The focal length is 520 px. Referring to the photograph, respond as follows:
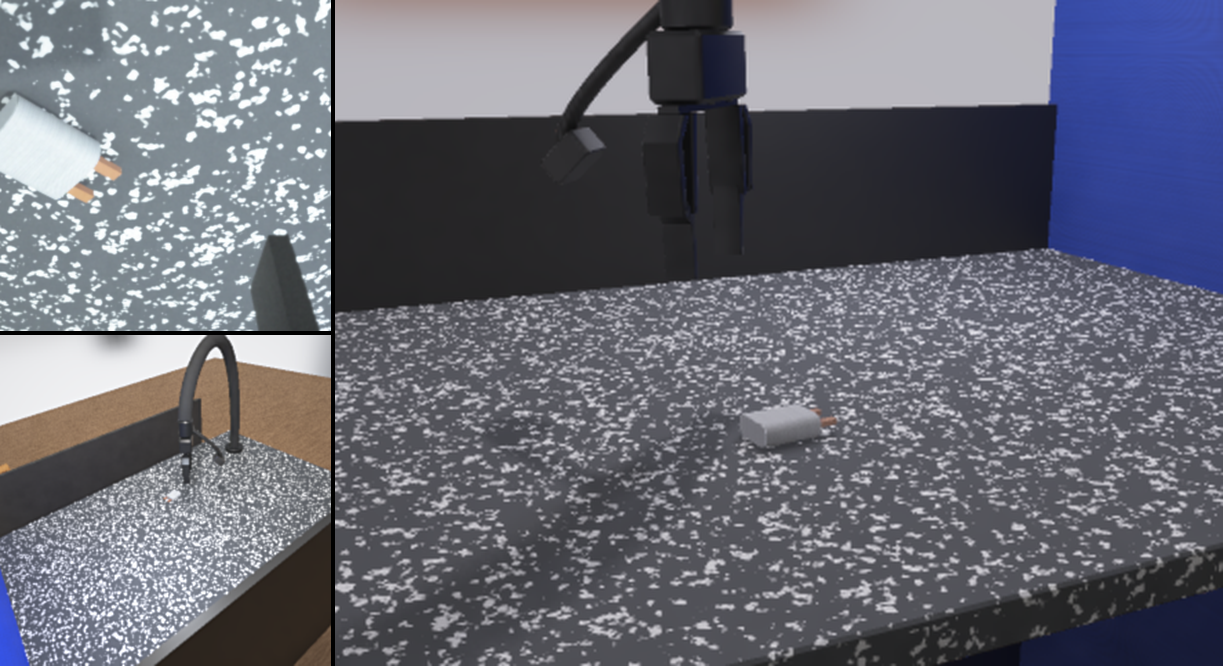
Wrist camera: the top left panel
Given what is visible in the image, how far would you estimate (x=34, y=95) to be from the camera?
0.229 metres

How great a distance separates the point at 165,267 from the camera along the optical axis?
0.339 meters

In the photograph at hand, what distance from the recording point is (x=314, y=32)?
21.8cm

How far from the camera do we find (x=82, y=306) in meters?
0.369

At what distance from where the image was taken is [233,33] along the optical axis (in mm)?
215
